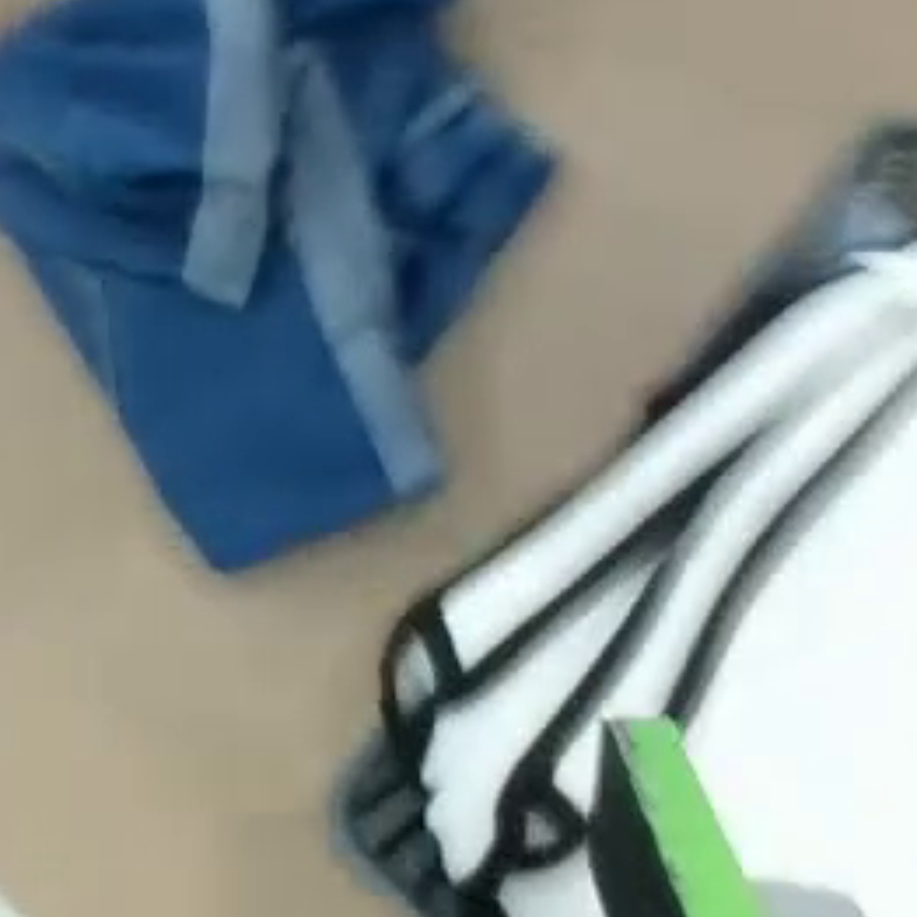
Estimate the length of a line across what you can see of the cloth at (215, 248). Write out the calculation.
True size ≈ 19.7 cm
Edges: (72, 336), (478, 88)
Size in pixels = √((478 − 72)² + (336 − 88)²) = 476 px
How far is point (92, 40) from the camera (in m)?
0.50
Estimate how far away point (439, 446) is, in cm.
51.1
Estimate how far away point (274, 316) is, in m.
0.49
